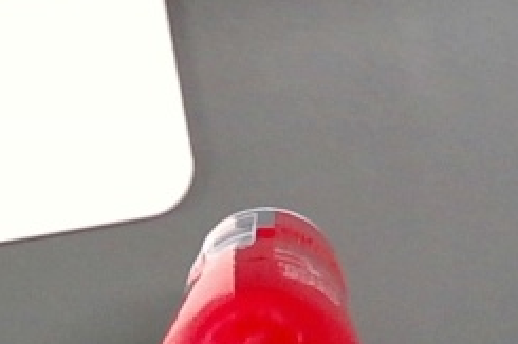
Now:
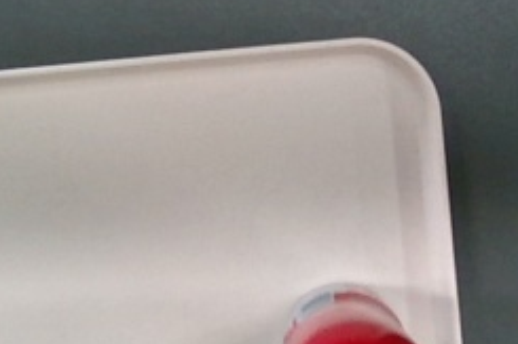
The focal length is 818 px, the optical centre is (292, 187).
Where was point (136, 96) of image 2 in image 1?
out of view
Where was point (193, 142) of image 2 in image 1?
out of view
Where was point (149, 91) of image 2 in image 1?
out of view
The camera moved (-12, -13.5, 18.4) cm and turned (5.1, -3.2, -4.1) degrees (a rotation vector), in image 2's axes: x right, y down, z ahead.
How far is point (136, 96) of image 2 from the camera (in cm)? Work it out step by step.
Same point in image 1: out of view, so can't triangulate
Estimated depth ≈ 36.0 cm
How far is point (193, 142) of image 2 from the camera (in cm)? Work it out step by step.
Same point in image 1: out of view, so can't triangulate
Estimated depth ≈ 36.0 cm
